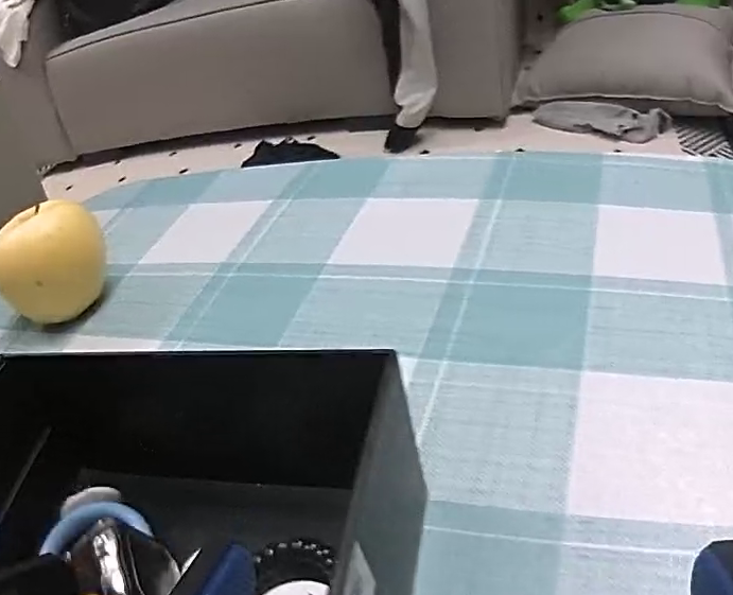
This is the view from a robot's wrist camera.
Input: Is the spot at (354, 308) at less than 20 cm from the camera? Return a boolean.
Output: False
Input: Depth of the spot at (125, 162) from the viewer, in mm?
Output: 1623 mm from the camera.
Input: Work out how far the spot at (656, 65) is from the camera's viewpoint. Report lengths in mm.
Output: That's 1187 mm.
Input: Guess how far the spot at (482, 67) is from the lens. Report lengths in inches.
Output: Depth: 50.0 in.
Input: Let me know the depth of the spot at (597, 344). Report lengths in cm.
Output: Looks like 28.5 cm.
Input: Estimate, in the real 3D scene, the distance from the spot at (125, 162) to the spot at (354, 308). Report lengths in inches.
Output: Estimated: 58.2 in.
